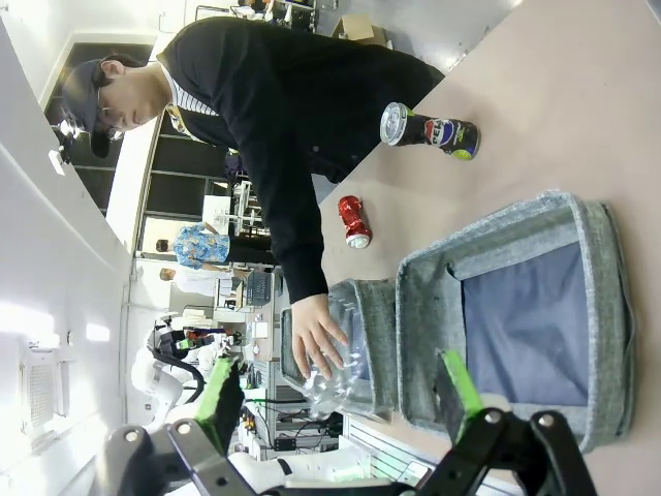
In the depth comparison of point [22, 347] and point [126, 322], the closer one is point [22, 347].
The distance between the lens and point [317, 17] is 3.7 meters.
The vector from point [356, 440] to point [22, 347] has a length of 2.5 meters.
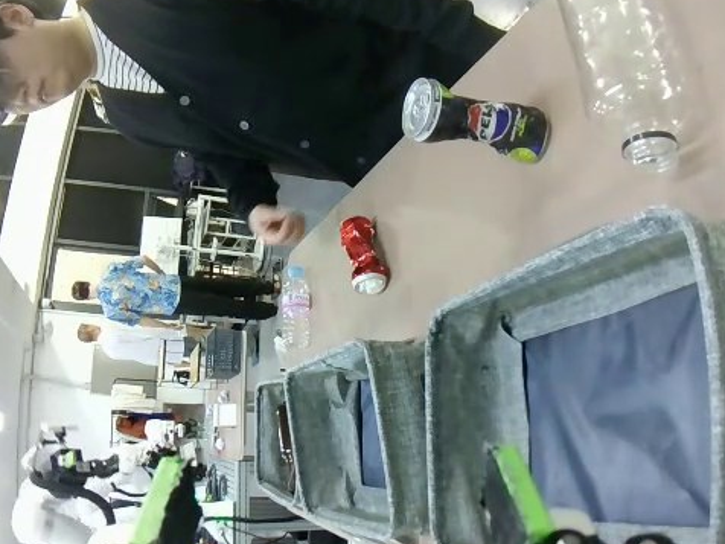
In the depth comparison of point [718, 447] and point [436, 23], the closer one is point [718, 447].
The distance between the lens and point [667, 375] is 0.3 meters.
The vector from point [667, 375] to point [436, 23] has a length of 0.6 meters.
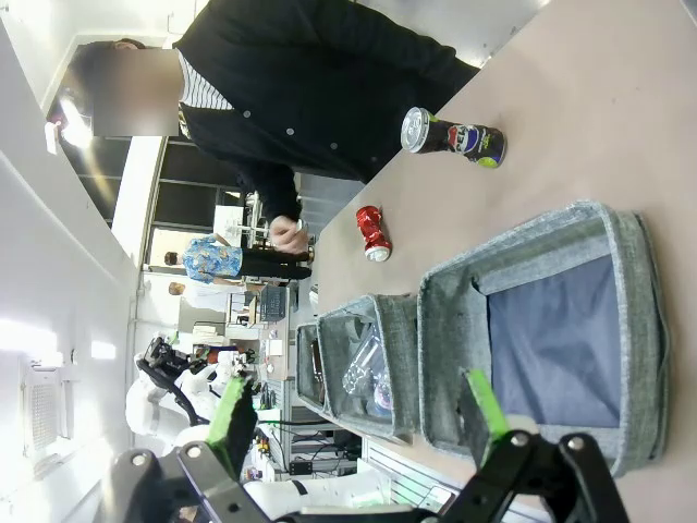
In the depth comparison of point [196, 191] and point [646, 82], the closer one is point [646, 82].
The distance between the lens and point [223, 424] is 0.1 meters.
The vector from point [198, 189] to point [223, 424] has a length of 5.9 meters.
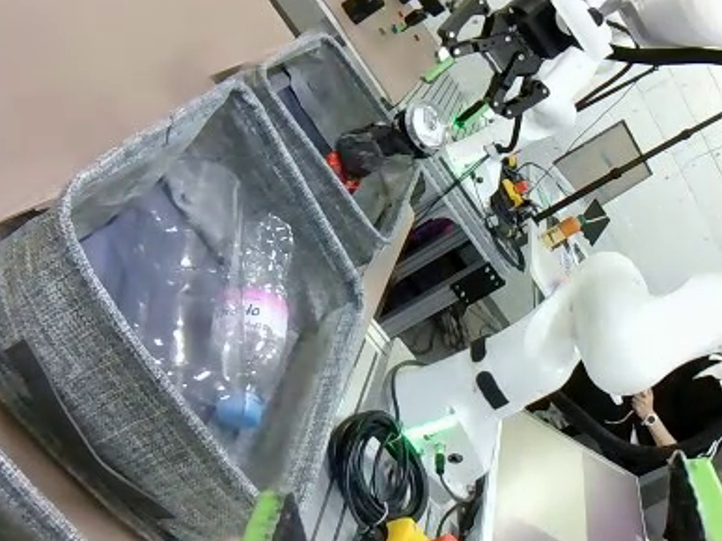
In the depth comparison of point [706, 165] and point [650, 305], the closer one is point [650, 305].
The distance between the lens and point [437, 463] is 0.9 meters.
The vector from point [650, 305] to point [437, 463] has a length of 0.4 meters.
